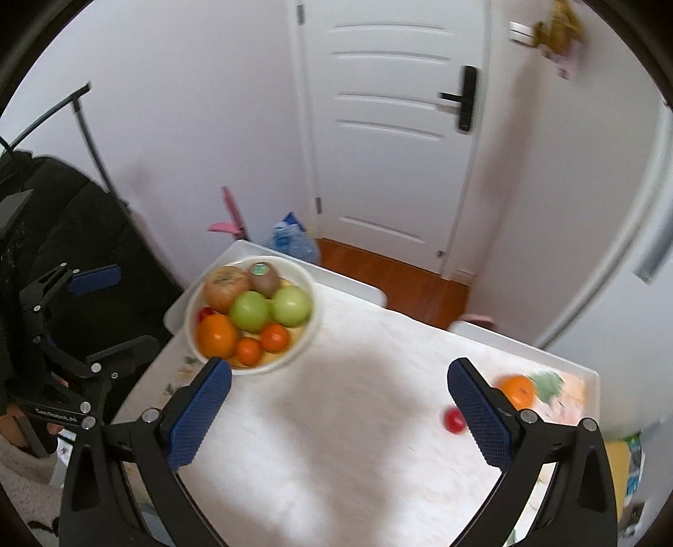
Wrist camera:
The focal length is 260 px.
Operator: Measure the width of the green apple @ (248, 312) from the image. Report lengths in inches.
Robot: Roughly 2.0 inches.
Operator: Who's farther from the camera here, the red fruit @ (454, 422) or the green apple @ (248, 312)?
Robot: The green apple.
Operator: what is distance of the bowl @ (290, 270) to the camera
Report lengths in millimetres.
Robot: Roughly 394 millimetres.
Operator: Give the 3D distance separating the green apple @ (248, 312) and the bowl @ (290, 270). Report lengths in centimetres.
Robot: Roughly 11.6 centimetres.
